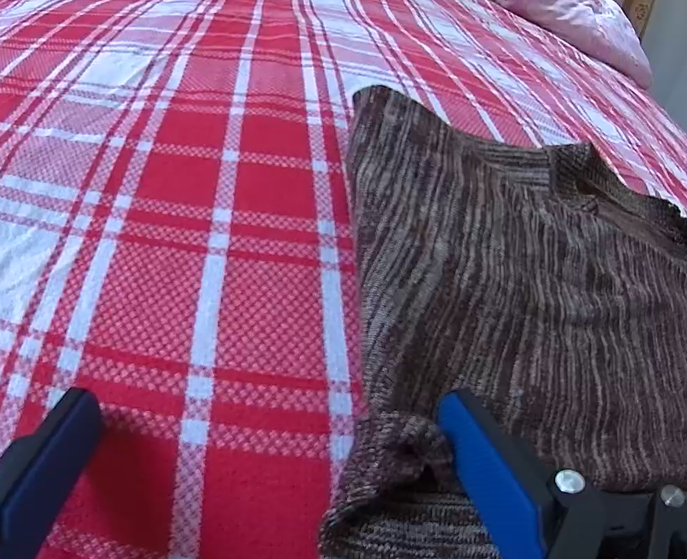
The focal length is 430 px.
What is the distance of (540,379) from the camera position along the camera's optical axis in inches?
5.31

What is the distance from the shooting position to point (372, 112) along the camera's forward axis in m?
0.187

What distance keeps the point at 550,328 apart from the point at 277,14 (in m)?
0.350

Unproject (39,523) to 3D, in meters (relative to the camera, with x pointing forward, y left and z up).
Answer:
(0.058, 0.057, -0.050)

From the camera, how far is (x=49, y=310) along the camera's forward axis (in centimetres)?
11.1

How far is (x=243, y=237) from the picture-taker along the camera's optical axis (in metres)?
0.153

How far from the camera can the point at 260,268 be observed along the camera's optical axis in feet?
0.478

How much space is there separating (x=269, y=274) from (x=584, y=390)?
12.6 centimetres

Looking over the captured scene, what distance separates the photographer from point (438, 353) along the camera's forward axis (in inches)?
4.99

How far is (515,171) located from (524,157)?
1.7 centimetres

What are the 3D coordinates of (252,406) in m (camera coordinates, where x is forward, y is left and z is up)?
(0.114, 0.025, -0.036)

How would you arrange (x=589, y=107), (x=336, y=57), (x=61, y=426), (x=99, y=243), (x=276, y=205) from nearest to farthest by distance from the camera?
(x=61, y=426), (x=99, y=243), (x=276, y=205), (x=336, y=57), (x=589, y=107)

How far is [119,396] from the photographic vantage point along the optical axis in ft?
0.337

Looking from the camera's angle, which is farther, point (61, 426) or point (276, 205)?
point (276, 205)

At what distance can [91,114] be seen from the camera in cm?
17.9

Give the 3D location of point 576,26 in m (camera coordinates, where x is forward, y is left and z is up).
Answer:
(0.894, -0.684, 0.677)

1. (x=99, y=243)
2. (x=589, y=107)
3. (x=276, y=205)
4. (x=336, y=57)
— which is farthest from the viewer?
(x=589, y=107)

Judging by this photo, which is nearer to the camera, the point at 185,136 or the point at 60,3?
the point at 185,136

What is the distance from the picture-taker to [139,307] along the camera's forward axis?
0.123 metres

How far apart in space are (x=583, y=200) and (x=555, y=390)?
5.68 inches

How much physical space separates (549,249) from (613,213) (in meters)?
0.114
